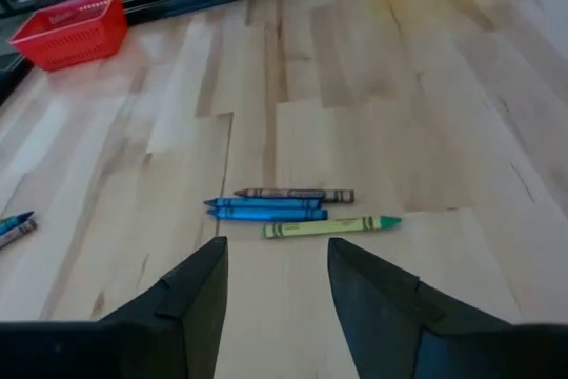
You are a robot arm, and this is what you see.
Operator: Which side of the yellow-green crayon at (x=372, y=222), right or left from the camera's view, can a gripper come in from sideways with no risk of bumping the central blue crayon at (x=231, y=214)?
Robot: Right
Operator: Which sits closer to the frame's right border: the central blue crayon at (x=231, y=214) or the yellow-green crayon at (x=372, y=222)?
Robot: The yellow-green crayon
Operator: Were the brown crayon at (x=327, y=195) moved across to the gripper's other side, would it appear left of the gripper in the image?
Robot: Yes
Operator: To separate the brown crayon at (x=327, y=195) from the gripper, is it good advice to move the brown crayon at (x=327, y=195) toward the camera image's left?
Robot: No
